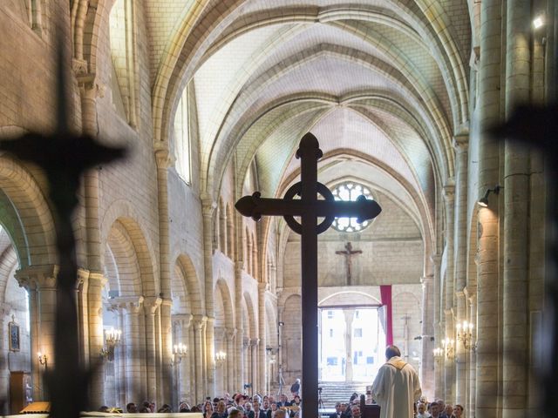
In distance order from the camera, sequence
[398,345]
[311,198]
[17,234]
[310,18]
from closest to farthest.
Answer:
1. [311,198]
2. [17,234]
3. [310,18]
4. [398,345]

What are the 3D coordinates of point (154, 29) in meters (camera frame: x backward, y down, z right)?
(-17.92, -4.14, -2.86)

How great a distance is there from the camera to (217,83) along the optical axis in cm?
2288

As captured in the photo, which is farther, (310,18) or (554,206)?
(310,18)

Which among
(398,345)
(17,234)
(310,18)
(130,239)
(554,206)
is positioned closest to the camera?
(554,206)

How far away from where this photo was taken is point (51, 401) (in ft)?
3.68

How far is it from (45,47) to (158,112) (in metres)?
6.29

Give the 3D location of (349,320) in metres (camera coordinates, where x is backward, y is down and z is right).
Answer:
(-44.09, 6.34, 3.97)

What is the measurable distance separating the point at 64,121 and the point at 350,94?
28017mm

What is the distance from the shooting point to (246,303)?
33.0 meters

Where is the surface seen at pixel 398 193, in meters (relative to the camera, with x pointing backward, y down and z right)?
(-39.22, -0.77, 5.99)

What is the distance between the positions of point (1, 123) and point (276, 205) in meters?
7.35

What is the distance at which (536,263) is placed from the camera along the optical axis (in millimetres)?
7496

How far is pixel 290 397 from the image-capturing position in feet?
126

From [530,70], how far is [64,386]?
7915 millimetres

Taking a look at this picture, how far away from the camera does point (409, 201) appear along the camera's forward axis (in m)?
37.9

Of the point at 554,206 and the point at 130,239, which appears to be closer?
the point at 554,206

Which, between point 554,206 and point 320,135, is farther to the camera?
point 320,135

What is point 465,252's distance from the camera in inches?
706

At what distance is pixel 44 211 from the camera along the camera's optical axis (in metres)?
11.2

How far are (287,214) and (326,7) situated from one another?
18.5 m

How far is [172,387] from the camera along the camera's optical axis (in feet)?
4.39

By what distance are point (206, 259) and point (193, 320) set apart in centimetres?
195
